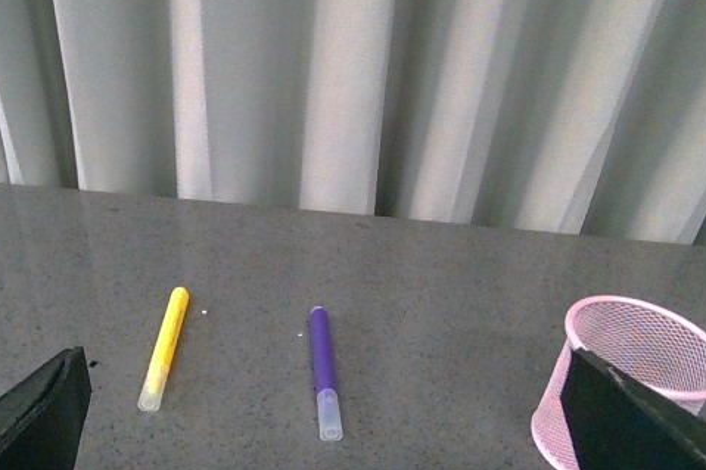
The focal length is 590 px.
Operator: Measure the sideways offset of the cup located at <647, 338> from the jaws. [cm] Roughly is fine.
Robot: Right: 24 cm.
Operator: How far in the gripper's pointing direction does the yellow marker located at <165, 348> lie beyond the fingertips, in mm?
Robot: Approx. 280 mm.
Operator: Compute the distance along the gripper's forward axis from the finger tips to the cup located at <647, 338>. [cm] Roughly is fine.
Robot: Approx. 22 cm.
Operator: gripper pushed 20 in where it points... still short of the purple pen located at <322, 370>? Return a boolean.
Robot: False
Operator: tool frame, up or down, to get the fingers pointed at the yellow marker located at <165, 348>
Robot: Down.
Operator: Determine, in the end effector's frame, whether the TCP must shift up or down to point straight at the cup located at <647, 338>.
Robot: Down.
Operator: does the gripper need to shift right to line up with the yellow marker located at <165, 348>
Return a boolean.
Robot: False
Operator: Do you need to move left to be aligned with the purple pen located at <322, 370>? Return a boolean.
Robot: False
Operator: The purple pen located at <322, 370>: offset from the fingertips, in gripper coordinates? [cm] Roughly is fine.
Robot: Right: 3 cm, down: 24 cm and forward: 27 cm.
